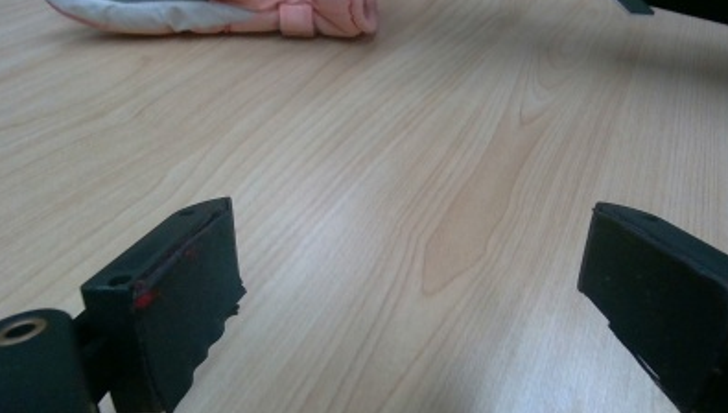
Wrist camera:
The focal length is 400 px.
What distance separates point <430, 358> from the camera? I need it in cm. 13.5 cm
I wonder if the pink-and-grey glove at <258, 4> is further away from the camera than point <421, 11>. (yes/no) no
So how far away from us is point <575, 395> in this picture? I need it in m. 0.129 m
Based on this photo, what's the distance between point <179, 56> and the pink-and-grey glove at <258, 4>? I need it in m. 0.061 m
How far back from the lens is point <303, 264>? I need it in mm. 158 mm
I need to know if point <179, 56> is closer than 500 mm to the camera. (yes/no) yes
